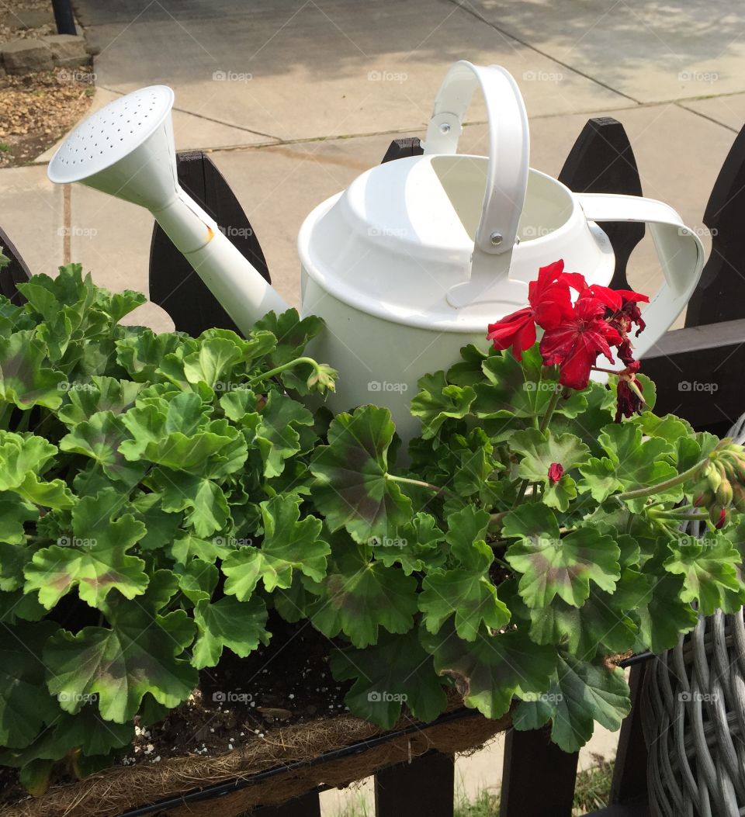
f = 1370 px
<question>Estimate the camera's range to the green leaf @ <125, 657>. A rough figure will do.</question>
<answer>Around 29 in.</answer>
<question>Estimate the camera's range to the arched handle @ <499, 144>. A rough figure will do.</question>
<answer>Around 30 in.</answer>
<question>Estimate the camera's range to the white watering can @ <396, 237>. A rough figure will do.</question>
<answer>Around 31 in.</answer>
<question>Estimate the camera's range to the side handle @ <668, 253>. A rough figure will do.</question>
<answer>Around 34 in.</answer>
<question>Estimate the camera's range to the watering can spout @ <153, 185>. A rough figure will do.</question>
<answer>Around 32 in.</answer>
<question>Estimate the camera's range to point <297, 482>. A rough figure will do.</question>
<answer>Around 32 in.</answer>
